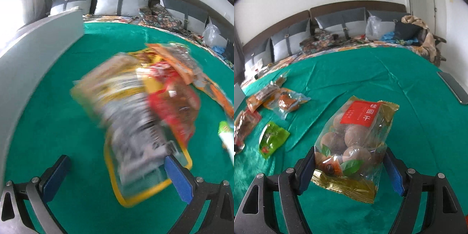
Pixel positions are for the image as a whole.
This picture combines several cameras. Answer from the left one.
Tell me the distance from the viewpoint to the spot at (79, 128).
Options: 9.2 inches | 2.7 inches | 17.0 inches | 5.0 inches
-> 5.0 inches
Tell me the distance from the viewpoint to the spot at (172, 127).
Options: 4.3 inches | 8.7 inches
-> 4.3 inches
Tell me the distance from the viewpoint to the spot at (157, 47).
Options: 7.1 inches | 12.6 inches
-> 7.1 inches
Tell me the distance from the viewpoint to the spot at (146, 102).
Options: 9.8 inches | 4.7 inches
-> 4.7 inches
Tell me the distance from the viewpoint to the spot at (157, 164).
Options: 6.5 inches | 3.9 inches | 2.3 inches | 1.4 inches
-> 3.9 inches
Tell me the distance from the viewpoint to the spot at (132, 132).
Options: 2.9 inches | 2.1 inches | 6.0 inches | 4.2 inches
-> 4.2 inches
